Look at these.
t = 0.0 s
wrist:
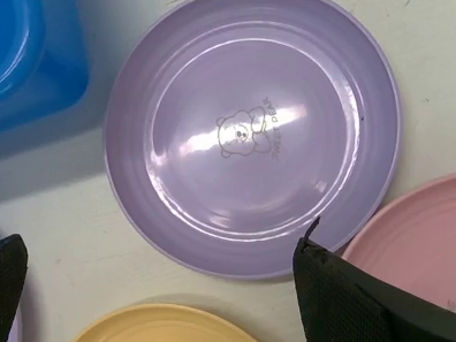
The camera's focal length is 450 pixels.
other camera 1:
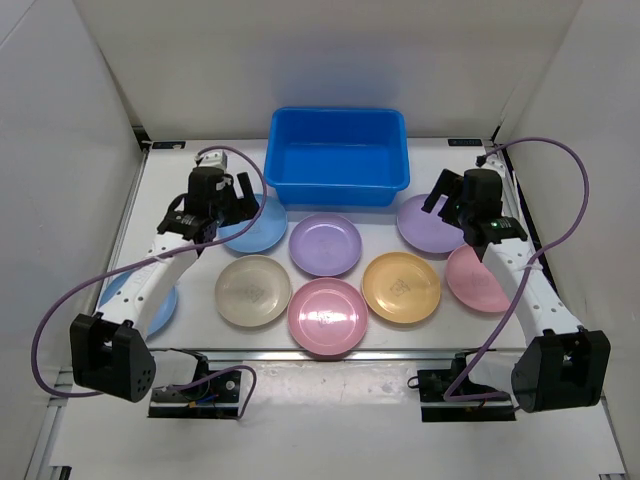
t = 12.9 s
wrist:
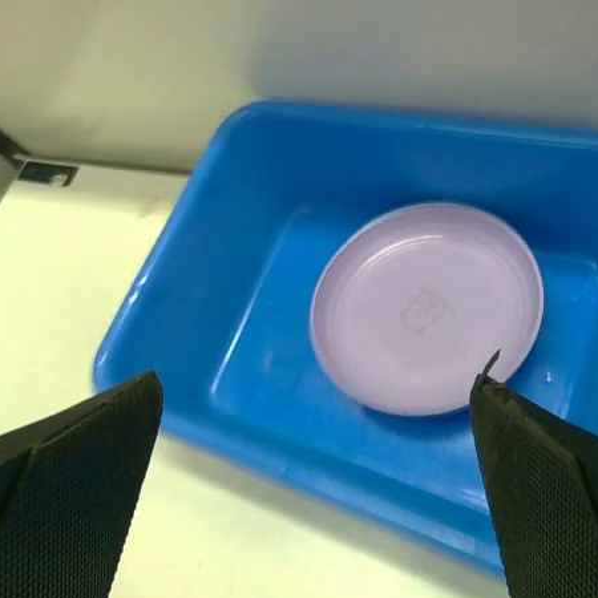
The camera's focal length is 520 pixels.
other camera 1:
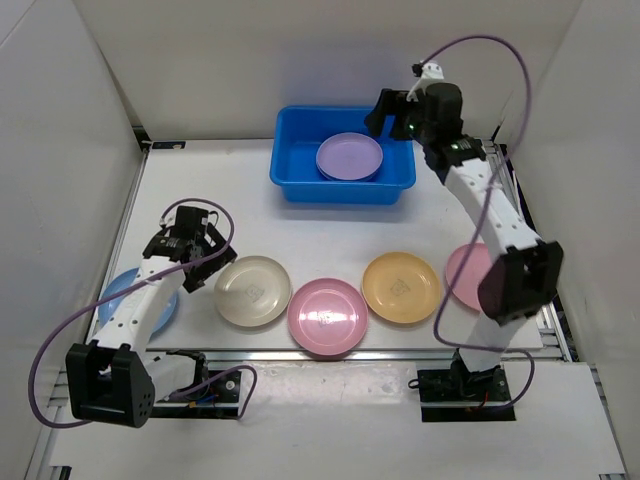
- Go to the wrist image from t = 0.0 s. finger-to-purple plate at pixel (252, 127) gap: 19.6 centimeters
